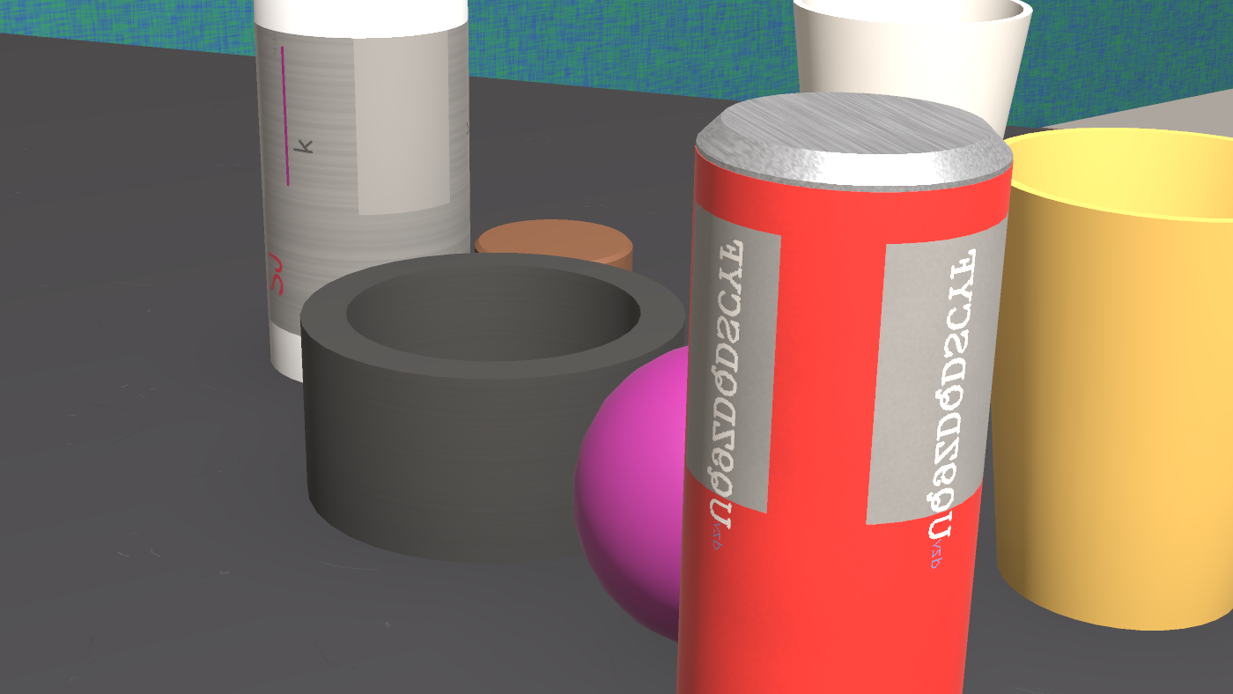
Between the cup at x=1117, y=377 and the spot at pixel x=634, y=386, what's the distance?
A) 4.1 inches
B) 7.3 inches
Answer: A
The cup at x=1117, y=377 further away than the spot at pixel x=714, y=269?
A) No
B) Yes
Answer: B
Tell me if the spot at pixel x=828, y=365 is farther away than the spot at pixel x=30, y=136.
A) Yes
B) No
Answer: B
